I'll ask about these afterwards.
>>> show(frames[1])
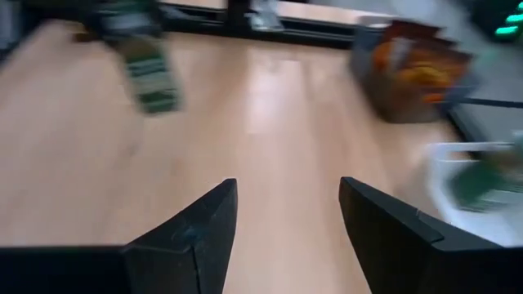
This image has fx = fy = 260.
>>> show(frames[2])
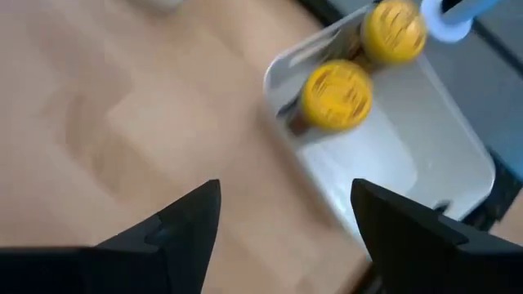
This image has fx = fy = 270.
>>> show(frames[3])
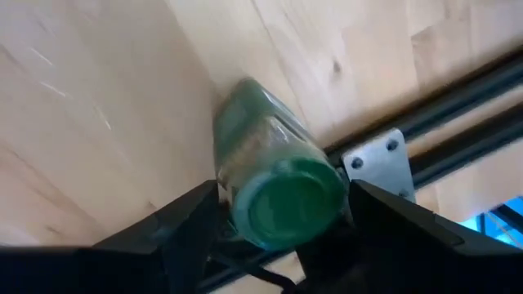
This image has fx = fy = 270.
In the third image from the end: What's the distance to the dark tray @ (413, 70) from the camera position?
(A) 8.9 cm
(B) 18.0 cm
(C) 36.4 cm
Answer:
(C)
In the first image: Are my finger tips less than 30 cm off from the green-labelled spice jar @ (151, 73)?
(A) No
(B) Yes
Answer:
(B)
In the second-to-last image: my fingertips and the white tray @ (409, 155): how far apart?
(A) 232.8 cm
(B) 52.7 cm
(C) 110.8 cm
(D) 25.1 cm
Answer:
(D)
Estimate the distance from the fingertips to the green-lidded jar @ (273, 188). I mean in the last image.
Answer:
1.4 cm
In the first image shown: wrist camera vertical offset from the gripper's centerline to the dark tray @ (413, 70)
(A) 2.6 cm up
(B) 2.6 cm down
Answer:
(A)
